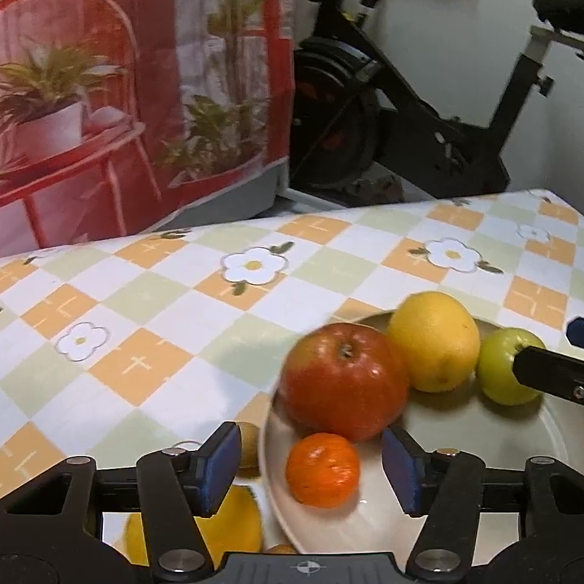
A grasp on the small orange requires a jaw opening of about 4 centimetres.
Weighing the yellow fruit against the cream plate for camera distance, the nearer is the yellow fruit.
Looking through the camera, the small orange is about 19 centimetres away.
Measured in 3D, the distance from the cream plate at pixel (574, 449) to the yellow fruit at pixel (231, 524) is 19 centimetres.
